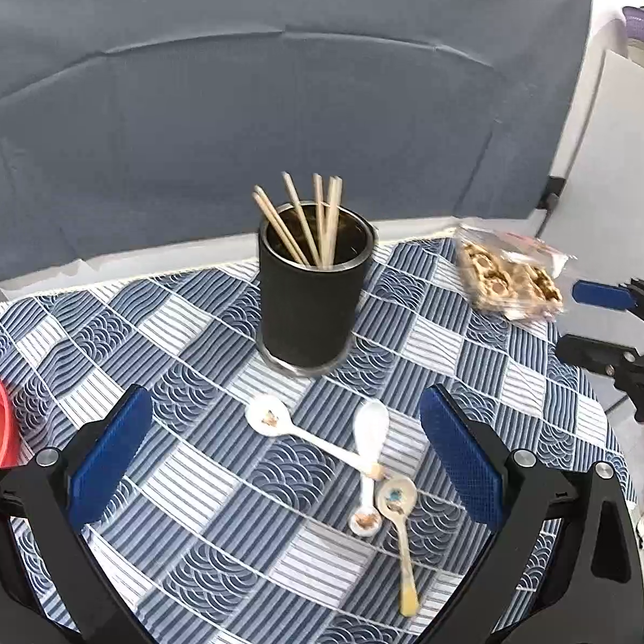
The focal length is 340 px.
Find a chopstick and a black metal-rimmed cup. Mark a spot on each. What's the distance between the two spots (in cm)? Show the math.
Chopstick: pixel (292, 191), depth: about 31.1 cm
Black metal-rimmed cup: pixel (307, 304), depth: about 28.6 cm
Difference in the image plane: about 10.8 cm
Depth difference = 31.1 - 28.6 = 2.5 cm
Total distance = sqrt(difference in the image plane^2 + depth difference^2) = sqrt(10.8^2 + 2.5^2) = 11.1 cm
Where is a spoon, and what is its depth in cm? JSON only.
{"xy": [398, 492], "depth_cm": 27.3}
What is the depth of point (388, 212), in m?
0.540
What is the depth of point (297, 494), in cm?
28.0
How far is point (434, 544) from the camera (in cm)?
23.5
